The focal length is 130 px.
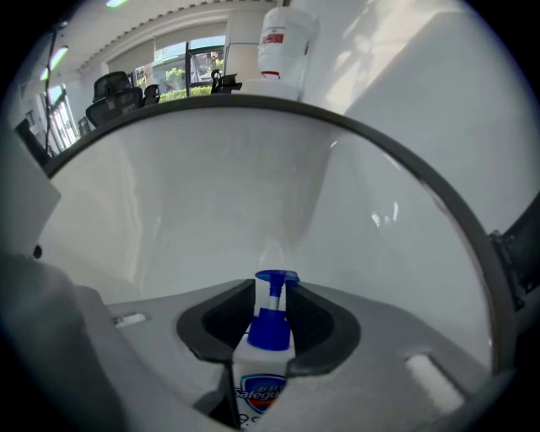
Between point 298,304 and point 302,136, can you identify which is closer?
point 298,304

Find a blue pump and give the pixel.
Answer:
[270,326]

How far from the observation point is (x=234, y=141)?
0.123 meters

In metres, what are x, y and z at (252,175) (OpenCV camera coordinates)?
(-0.019, -0.044, 0.135)

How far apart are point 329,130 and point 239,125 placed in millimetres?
100

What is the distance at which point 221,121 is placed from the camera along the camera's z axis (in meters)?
0.117

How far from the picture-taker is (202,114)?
11.2 centimetres

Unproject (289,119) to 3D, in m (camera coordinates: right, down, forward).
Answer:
(0.021, -0.105, 0.119)

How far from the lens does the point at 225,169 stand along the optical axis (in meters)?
0.132

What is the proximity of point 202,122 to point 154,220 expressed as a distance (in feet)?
0.452

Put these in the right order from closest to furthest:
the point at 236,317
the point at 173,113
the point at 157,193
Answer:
1. the point at 236,317
2. the point at 173,113
3. the point at 157,193

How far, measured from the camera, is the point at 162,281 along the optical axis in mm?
133

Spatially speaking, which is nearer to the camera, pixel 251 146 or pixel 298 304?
pixel 298 304

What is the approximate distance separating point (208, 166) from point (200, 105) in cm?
7.5

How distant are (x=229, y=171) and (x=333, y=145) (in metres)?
0.118

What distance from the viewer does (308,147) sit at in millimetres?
126

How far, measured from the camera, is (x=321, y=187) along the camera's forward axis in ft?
0.417

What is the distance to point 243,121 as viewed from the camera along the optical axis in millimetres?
118
